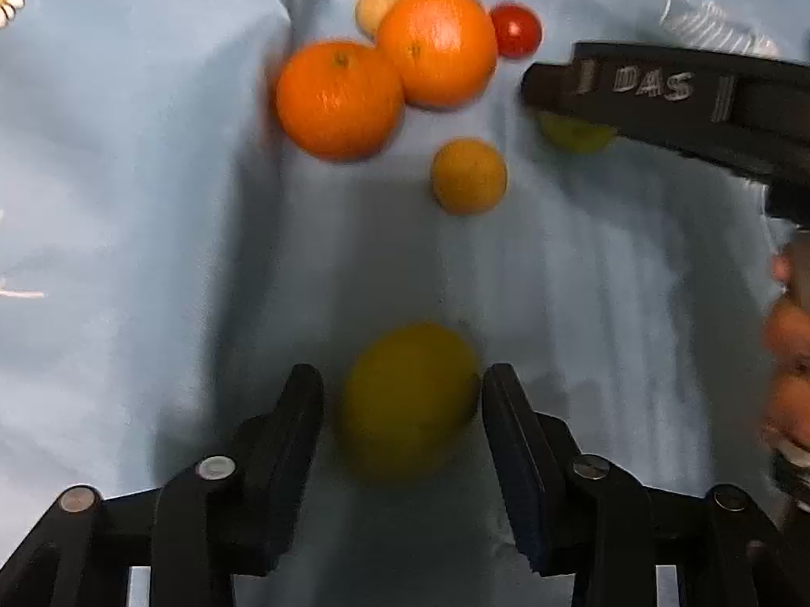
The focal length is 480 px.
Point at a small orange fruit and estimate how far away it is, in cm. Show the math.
Location: (468, 176)
Edges: (430, 177), (507, 177)
Span in the image = 507 - 430 = 77 px
Real span: about 2.6 cm
Distance = focal length * real span / span in the image = 480 * 2.6 / 77 = 16.2 cm
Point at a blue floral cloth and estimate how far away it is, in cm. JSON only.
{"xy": [92, 184], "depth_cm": 14.0}
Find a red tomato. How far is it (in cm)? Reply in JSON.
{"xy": [517, 29], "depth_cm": 19.1}
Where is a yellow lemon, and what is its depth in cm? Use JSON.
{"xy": [411, 401], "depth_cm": 10.7}
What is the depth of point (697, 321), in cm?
17.1
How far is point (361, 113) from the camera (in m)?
0.142
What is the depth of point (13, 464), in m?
0.101
